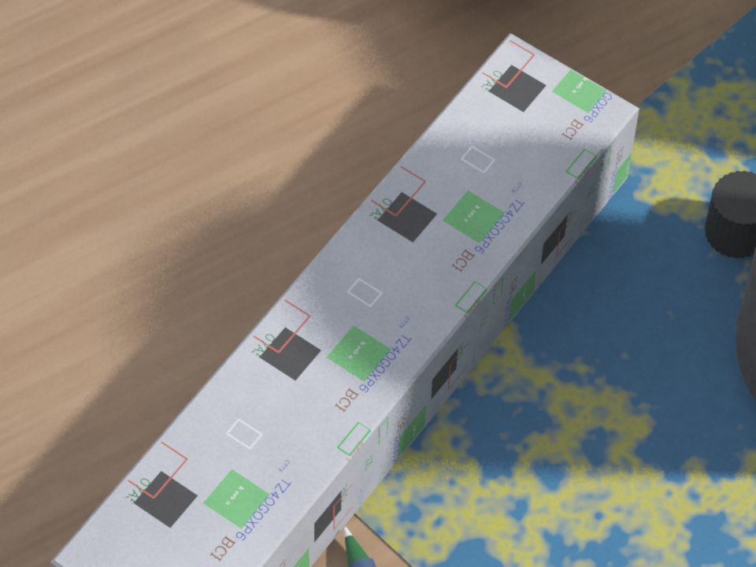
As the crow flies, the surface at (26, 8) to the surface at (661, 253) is 201 millimetres.
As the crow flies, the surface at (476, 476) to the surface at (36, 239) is 142 millimetres.
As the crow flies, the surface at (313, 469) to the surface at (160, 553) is 44 millimetres.
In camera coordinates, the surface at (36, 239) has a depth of 765 millimetres.
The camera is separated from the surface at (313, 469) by 688 millimetres.
